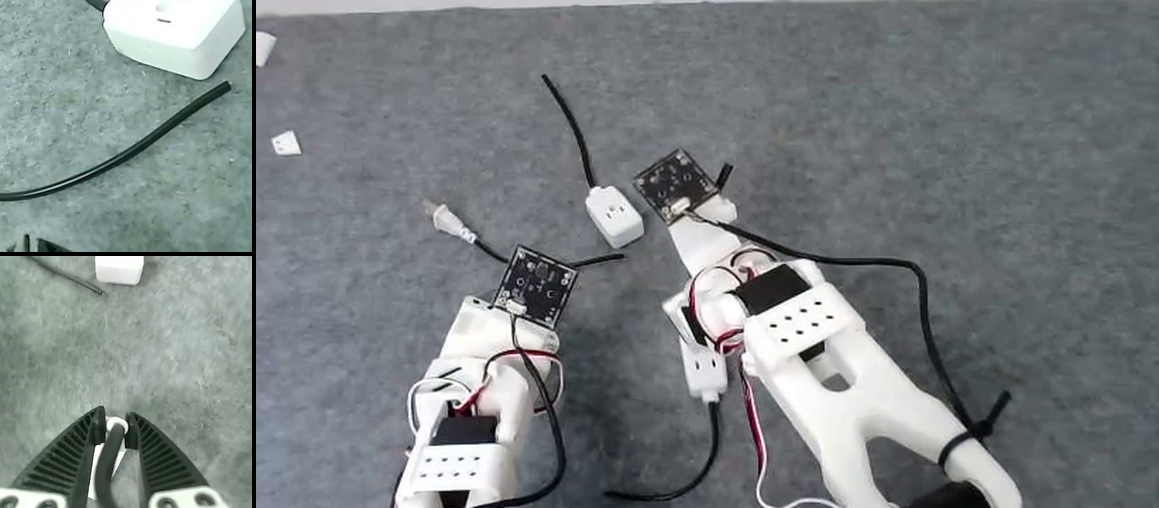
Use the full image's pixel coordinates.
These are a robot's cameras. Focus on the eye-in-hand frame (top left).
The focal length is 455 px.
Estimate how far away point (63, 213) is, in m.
0.18
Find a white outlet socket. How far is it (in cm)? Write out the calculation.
Pixel: (175, 22)
Opposite edges: (104, 18), (240, 37)
Size in pixels = sqrt((240 - 104)^2 + (37 - 18)^2) = 137 px
Physical size: about 5.2 cm
Depth = focal length * physical size / size in pixels = 455 * 5.2 / 137 = 17.3 cm
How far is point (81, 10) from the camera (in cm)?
21.1
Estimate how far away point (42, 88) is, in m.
0.20
